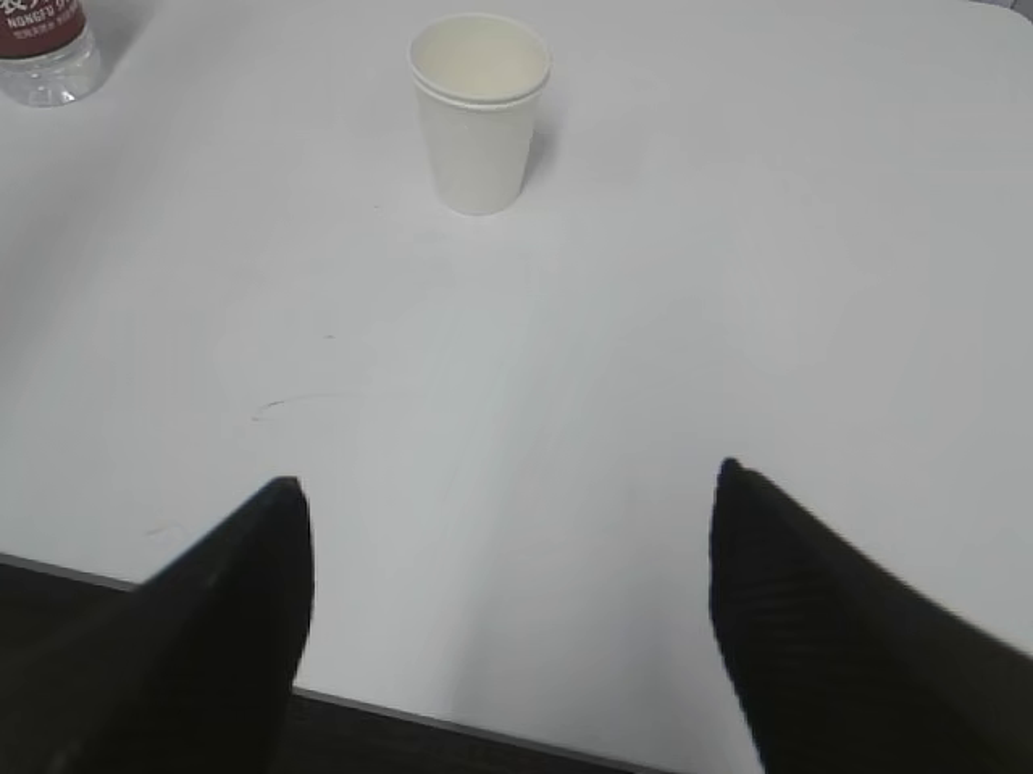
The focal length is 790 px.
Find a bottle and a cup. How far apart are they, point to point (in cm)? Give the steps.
Bottle: at (52, 65), depth ≈ 46.8 cm
Cup: at (481, 65), depth ≈ 44.4 cm
Difference across the image ≈ 25.3 cm
Depth difference = 46.8 - 44.4 = 2.4 cm
Straight-line distance = sqrt(difference across the image^2 + depth difference^2) = sqrt(25.3^2 + 2.4^2) = 25.4 cm
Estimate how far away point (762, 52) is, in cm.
58.1
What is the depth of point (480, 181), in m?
0.44
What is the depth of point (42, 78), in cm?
47.3
